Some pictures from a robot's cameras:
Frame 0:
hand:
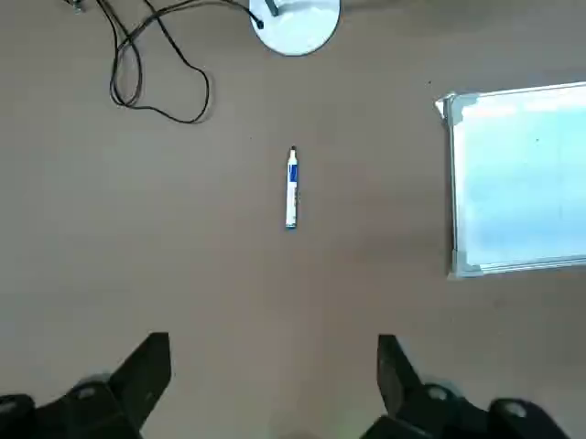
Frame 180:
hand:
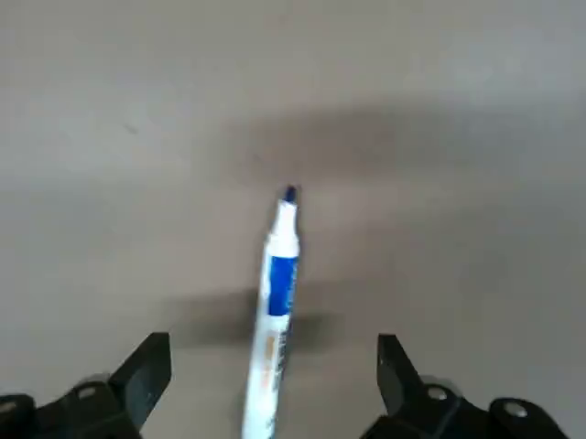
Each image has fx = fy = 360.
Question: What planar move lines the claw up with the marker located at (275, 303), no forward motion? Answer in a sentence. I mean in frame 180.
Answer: The planar move that aligns the end effector with the marker located at (275, 303) is 0.001 m left and 0.013 m up.

